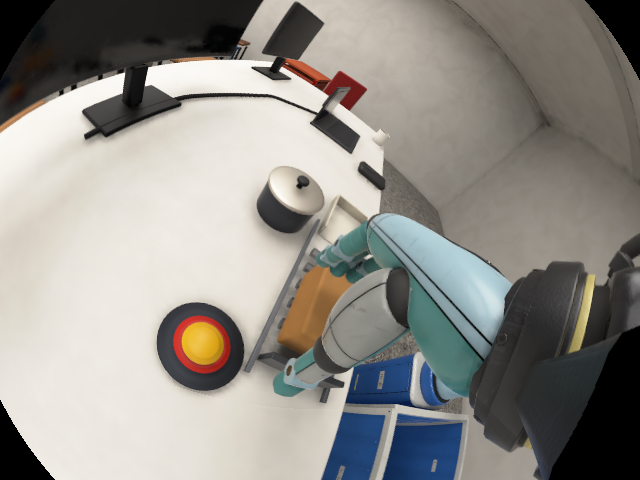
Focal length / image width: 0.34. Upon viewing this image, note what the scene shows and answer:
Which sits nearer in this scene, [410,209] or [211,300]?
[211,300]

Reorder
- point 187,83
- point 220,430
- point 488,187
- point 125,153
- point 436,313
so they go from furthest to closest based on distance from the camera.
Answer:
1. point 488,187
2. point 187,83
3. point 125,153
4. point 220,430
5. point 436,313

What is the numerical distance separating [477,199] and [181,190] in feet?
14.445

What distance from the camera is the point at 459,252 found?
7.2cm

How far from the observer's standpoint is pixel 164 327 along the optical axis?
21.0cm

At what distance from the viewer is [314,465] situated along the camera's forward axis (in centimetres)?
20.4

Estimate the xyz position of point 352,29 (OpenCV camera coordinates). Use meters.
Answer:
(0.558, -3.614, 2.408)

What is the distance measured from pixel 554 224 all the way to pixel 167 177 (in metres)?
3.526

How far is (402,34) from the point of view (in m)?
2.242

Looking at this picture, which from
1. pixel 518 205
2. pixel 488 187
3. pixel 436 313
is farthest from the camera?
pixel 488 187

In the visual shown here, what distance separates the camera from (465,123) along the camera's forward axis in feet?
9.567

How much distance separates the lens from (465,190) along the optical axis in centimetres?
371.7

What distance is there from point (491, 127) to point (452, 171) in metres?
1.267

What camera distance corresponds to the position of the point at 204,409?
0.190 metres

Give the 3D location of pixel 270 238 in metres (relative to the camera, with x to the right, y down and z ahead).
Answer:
(-0.096, -0.003, 0.409)

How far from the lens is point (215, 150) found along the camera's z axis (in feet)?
1.459

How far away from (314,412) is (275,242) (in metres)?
0.315

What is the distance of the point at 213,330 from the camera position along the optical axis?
0.215 metres

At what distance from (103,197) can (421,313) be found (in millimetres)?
454

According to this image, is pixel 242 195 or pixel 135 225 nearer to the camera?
pixel 135 225

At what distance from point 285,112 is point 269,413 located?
3.108 feet

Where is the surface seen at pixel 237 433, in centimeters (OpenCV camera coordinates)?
(-11.1, 26.1, 19.2)

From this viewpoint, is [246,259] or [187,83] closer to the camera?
[246,259]
